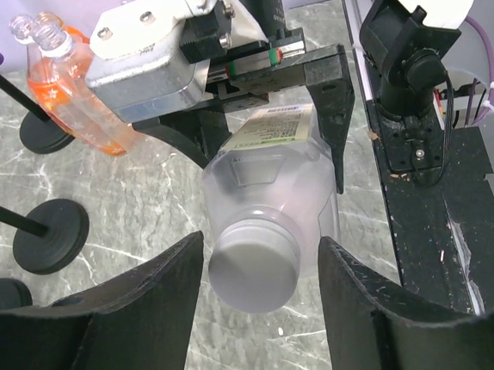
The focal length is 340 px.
[request] How far in the gripper's pointing direction does the bottle at (270, 188) lie beyond the fingertips?
A. 1.3 inches B. 0.6 inches C. 0.3 inches
[reply] A
[request] how far the white cap at (255, 261) from gripper fingers
(in inches)
[reply] 0.4 inches
